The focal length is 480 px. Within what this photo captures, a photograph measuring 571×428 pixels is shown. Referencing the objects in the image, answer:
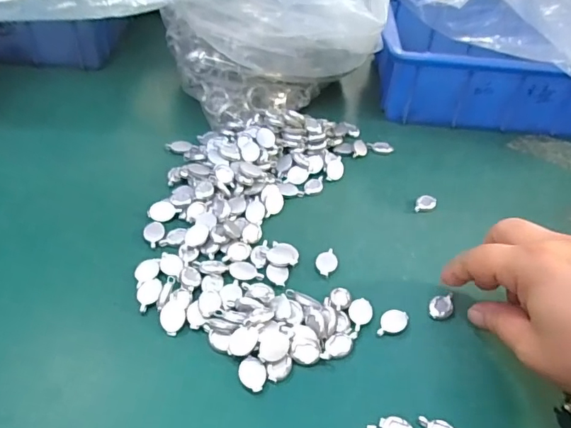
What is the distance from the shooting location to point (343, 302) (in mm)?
292

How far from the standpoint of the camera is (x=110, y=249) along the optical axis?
32.0 centimetres

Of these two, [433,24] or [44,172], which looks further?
[433,24]

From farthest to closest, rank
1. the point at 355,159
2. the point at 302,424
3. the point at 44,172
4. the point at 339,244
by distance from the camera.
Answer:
the point at 355,159 > the point at 44,172 > the point at 339,244 > the point at 302,424

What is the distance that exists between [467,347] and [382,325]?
0.166ft

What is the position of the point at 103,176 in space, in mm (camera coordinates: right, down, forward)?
(-142, -29, 373)

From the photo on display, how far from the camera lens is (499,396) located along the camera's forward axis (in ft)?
0.851

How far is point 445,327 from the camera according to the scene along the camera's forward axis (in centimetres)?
28.9

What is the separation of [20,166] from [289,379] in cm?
27.1

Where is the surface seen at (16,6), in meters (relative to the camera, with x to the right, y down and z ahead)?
(-0.200, -0.155, 0.355)

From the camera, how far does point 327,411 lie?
0.248 metres

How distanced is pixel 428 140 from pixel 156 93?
265 mm

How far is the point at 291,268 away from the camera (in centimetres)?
31.2

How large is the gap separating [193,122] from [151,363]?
0.807 ft

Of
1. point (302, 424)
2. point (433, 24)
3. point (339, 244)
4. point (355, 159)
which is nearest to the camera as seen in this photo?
point (302, 424)

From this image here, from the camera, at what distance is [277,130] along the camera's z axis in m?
0.395

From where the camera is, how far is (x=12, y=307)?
285mm

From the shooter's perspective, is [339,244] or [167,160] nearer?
[339,244]

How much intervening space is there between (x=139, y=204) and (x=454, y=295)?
22.8 cm

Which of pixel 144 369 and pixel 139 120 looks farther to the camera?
pixel 139 120

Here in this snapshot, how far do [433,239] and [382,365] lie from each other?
0.374 ft

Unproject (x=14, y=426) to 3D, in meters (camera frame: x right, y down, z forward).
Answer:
(-0.133, 0.104, 0.234)

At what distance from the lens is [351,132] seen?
434 mm
